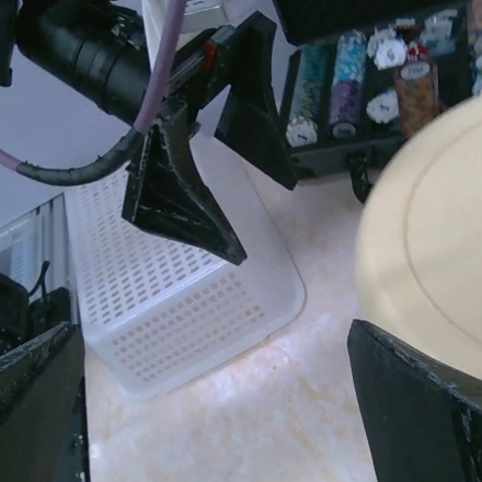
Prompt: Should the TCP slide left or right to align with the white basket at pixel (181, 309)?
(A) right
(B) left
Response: (B) left

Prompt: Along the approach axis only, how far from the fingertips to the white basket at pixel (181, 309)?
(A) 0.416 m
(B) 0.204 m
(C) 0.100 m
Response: (B) 0.204 m

